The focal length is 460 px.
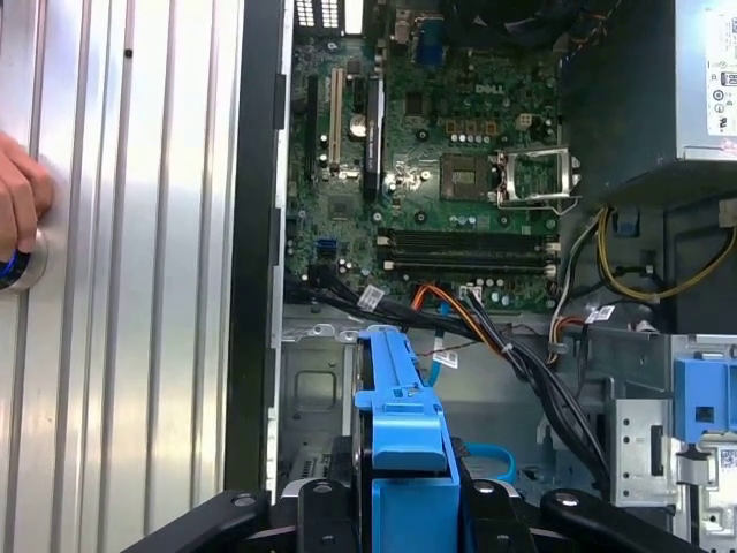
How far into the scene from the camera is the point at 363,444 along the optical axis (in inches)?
5.05

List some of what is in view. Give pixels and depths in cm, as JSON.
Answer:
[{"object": "motherboard", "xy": [461, 173], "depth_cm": 41.1}]

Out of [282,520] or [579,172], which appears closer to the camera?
[282,520]

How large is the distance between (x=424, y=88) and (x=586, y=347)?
26.3cm

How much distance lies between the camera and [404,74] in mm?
415

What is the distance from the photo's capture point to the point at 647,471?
0.259 metres

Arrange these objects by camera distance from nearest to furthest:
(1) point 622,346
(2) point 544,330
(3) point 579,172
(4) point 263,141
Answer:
(4) point 263,141
(1) point 622,346
(3) point 579,172
(2) point 544,330

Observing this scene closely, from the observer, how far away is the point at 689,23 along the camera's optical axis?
0.277 m

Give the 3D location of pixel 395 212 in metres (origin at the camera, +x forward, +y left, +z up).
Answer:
(0.408, -0.026, 0.063)

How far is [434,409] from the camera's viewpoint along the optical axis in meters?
0.130

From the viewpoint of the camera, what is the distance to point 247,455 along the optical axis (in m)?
0.237

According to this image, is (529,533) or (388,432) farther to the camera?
(388,432)

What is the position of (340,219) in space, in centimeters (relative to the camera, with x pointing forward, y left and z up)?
(40.4, 2.3, 5.6)

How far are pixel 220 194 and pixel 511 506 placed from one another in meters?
0.380

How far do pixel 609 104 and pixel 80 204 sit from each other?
1.507ft

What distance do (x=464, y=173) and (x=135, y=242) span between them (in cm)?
30.6

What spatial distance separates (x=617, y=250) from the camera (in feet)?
1.392

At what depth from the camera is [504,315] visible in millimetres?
416
